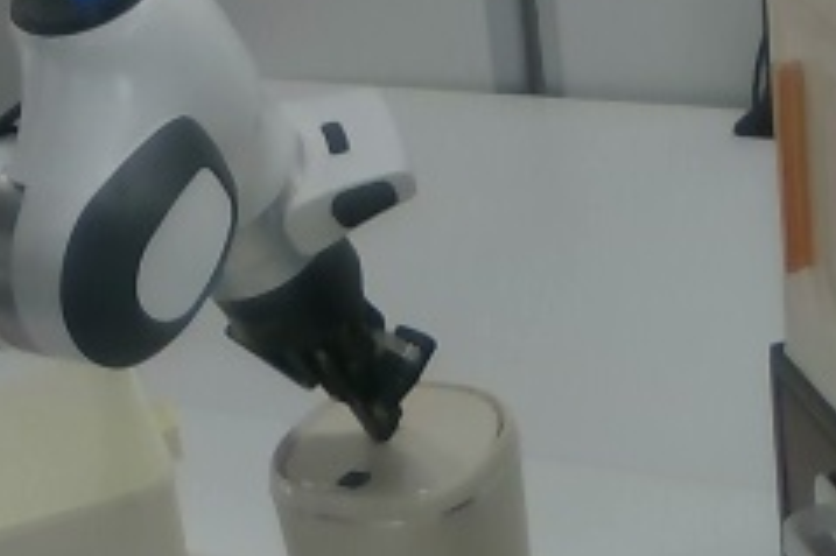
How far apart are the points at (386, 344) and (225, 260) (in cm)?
12.1
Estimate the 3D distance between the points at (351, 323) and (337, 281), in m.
0.03
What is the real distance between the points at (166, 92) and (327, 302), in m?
0.17
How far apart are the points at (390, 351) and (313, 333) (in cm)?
4.7
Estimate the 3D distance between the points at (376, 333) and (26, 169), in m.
0.25
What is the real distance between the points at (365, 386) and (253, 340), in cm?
8.8
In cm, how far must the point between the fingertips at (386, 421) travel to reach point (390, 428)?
1.6
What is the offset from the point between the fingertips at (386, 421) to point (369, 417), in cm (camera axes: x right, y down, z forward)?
-0.9, 0.0, -2.6
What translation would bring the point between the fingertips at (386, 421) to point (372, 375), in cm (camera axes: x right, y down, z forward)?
-0.6, -2.2, -4.6
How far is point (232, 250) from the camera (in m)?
0.99
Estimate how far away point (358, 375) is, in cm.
113.1
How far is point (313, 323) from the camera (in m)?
1.06
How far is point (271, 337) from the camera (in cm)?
106.4
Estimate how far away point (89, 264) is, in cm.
88.3
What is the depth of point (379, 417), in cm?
117.6
